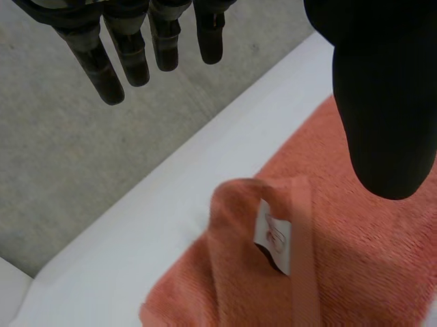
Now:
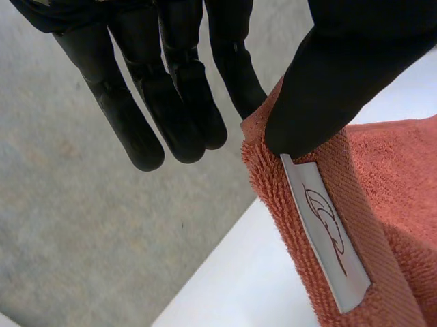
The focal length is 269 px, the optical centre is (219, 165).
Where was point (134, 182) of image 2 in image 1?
[74, 86]
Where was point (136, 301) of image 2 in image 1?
[68, 207]
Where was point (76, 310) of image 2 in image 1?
[1, 207]
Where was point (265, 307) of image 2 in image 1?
[179, 206]
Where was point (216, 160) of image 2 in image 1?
[167, 80]
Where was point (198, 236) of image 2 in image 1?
[139, 154]
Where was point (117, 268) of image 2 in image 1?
[49, 172]
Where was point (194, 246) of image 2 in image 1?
[134, 163]
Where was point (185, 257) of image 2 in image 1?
[123, 173]
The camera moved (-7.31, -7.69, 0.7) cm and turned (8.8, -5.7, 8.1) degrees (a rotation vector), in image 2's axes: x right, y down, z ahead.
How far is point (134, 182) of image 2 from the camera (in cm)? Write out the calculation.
Same point in image 1: (74, 86)
Lens distortion: small
Corrected for the turn = (74, 86) rotated by (-8.8, 5.7, -8.1) degrees = (104, 149)
Parallax in y = 149 - 182 = -33 px
Pixels from centre = 149 - 165 = -16 px
Depth = (focal length * move down - pixels from centre * move ahead) / parallax = (269 * (-7.69) - (-16) * 0.7) / (-33) = (-2068.61 - (-11.2)) / (-33) = -2057.41 / (-33) = 62.3 cm
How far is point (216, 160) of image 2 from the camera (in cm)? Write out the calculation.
Same point in image 1: (167, 80)
Lens distortion: small
Corrected for the turn = (167, 80) rotated by (-8.8, 5.7, -8.1) degrees = (188, 130)
Parallax in y = 130 - 160 = -30 px
Pixels from centre = 130 - 165 = -35 px
Depth = (focal length * move down - pixels from centre * move ahead) / parallax = (269 * (-7.69) - (-35) * 0.7) / (-30) = (-2068.61 - (-24.5)) / (-30) = -2044.11 / (-30) = 68.1 cm
